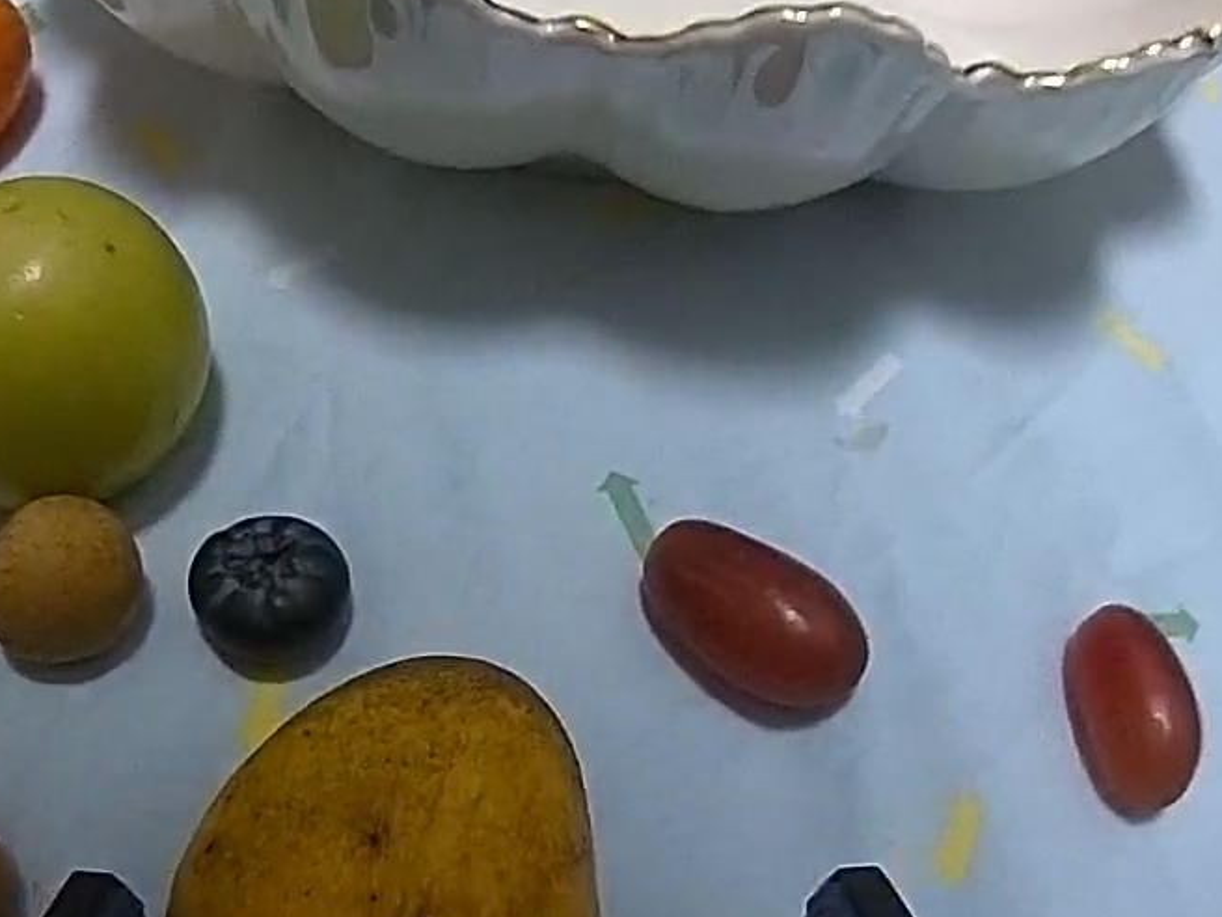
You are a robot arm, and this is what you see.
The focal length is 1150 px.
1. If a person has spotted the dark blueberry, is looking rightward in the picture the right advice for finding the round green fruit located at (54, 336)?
No
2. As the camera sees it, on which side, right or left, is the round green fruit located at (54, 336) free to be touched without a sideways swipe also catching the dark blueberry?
Left
